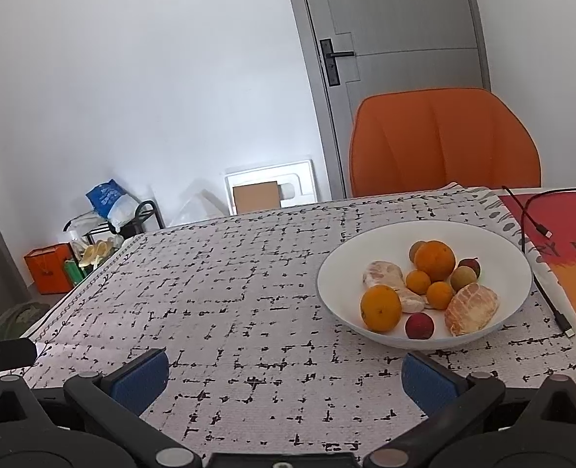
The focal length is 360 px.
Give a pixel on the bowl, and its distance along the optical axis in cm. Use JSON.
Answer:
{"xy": [503, 255], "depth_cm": 32.1}

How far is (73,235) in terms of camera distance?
1.97m

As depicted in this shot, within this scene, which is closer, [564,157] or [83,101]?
[564,157]

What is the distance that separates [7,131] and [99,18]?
3.549ft

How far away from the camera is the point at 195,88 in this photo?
5.755ft

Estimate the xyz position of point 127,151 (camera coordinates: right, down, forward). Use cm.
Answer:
(-92.9, -49.8, 195.0)

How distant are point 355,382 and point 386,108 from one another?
0.70 m

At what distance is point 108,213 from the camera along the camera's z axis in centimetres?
187.1

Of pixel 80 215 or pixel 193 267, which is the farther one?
pixel 80 215

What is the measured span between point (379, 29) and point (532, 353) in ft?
5.45

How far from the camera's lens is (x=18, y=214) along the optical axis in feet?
7.33

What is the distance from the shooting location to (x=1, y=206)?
2119 mm

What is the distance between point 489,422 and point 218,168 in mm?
1940

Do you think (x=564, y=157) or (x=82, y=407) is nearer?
(x=82, y=407)

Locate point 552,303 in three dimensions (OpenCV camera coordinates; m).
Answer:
(0.247, 0.059, 0.269)

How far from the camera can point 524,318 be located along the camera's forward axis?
272mm

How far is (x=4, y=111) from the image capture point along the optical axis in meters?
1.89

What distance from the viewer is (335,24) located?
1.51 m
